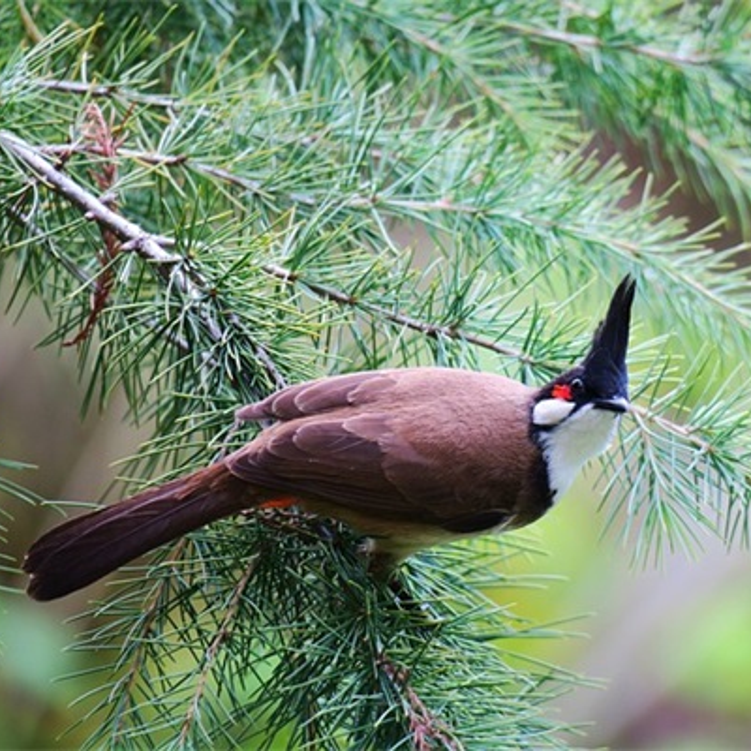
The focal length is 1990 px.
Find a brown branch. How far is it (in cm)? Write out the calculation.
Pixel: (406, 320)
Opposite edges: (263, 267), (556, 368)
Size in pixels = sqrt((556 - 263)^2 + (368 - 267)^2) = 310 px
Physical size: about 9.5 cm
Depth = focal length * physical size / size in pixels = 1990 * 9.5 / 310 = 61.0 cm
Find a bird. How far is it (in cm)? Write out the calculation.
Pixel: (378, 462)
Opposite edges: (29, 552), (626, 395)
Size in pixels = sqrt((626 - 29)^2 + (552 - 395)^2) = 617 px
Physical size: about 18.9 cm
Depth = focal length * physical size / size in pixels = 1990 * 18.9 / 617 = 61.0 cm
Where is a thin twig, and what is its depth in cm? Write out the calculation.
Pixel: (216, 650)
Opposite edges: (177, 744), (254, 556)
Size in pixels = sqrt((254 - 177)^2 + (744 - 556)^2) = 203 px
Physical size: about 5.6 cm
Depth = focal length * physical size / size in pixels = 1990 * 5.6 / 203 = 54.9 cm
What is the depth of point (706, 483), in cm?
59.7
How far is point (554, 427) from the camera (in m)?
0.617
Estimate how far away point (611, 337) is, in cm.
59.5
